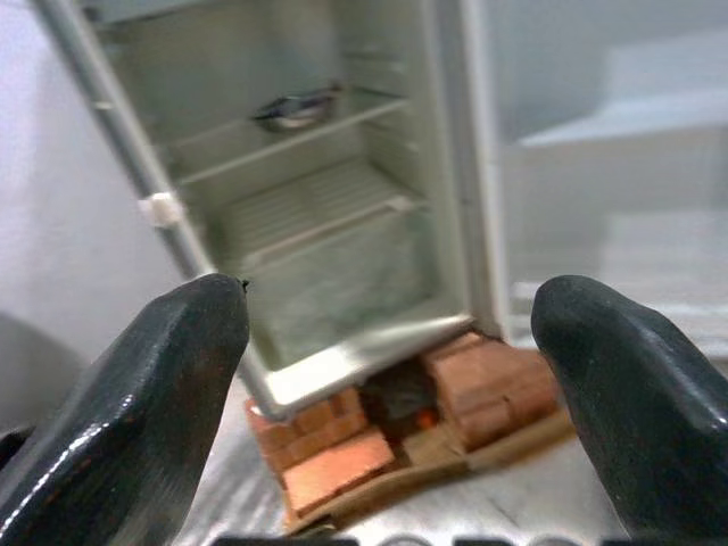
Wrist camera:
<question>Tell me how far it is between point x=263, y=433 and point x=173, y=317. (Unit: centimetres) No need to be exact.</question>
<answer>85 cm</answer>
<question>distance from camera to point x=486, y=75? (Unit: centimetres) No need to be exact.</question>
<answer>51 cm</answer>
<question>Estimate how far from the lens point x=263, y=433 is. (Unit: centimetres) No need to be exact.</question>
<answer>85 cm</answer>
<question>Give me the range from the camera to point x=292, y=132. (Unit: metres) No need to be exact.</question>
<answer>0.73 m</answer>
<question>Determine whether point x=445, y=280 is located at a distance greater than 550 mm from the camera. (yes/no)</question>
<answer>yes</answer>
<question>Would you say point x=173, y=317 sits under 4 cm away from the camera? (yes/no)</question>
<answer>no</answer>
